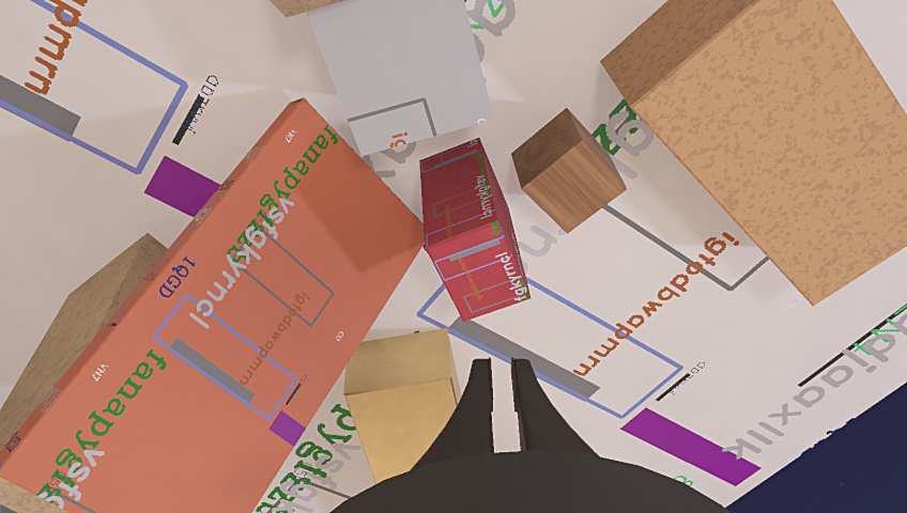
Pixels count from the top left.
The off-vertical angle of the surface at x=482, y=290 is 90°.
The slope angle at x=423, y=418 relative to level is 0°.
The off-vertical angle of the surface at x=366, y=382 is 0°.
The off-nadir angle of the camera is 36°.
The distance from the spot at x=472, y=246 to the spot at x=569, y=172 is 2 in.
